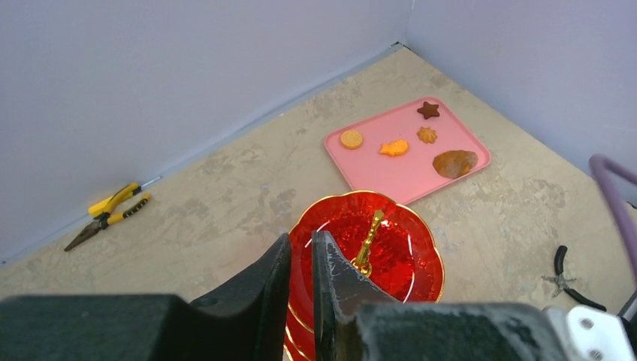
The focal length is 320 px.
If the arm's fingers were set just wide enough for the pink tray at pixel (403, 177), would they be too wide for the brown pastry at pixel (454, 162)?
Yes

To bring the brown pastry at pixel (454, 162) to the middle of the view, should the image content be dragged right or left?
Left

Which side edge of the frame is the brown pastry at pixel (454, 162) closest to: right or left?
Right

